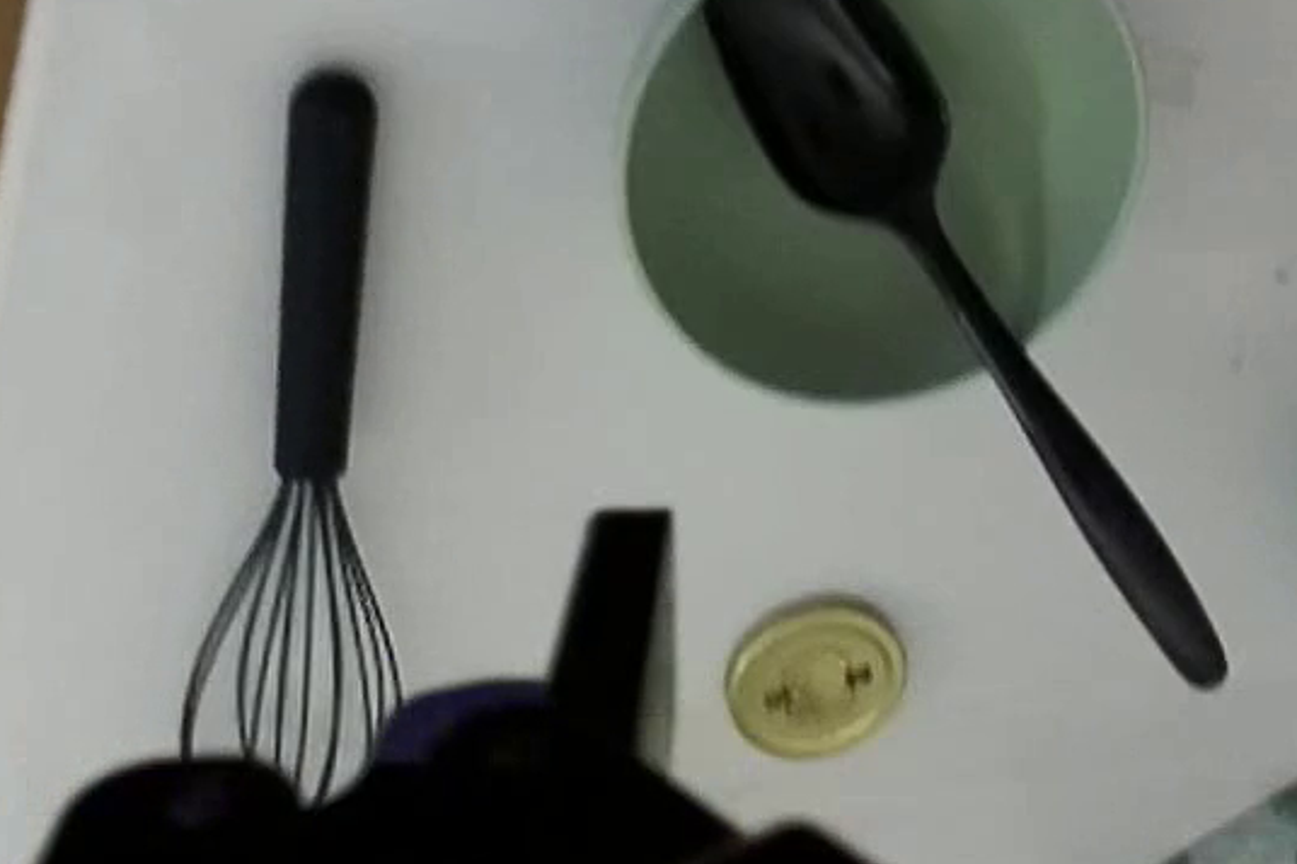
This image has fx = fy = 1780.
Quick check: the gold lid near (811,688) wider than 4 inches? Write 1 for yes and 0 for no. 0
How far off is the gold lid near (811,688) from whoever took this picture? In this image, the depth of the gold lid near (811,688) is roughly 644 millimeters.
